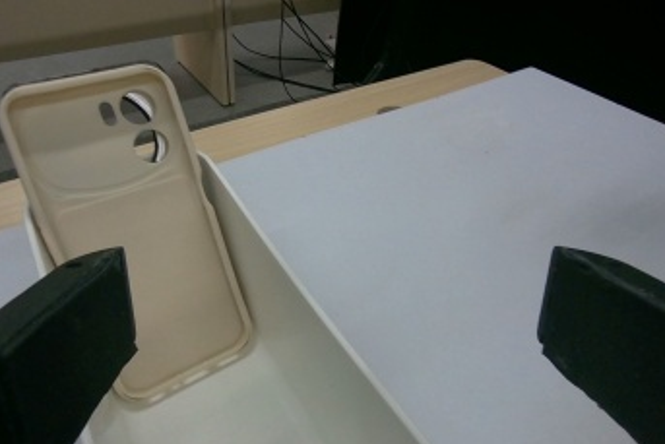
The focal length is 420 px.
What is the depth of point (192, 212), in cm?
23.8
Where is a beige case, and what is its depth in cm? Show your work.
Position in the image: (92, 126)
Opposite edges: (76, 76), (186, 385)
Size in the image = √((186 - 76)² + (385 - 76)²) = 328 px
Physical size ≈ 17.5 cm
Depth = focal length × physical size / size in the image = 420 × 17.5 / 328 = 22.4 cm
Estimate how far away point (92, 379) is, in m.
0.07
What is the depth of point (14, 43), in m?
1.32
